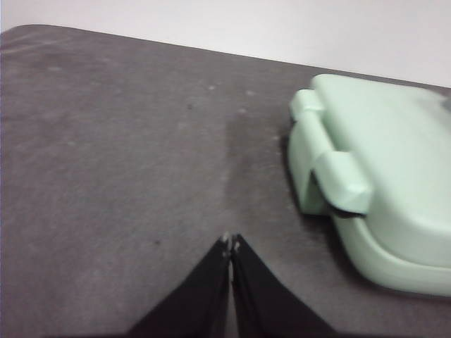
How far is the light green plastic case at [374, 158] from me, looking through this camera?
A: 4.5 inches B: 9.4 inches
B
